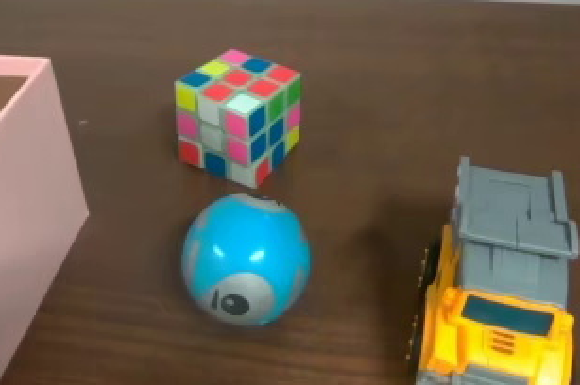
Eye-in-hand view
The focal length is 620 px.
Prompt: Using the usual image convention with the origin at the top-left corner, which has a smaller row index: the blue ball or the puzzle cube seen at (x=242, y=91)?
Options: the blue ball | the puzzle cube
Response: the puzzle cube

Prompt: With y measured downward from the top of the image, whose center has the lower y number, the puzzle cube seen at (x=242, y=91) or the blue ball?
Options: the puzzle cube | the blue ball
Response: the puzzle cube

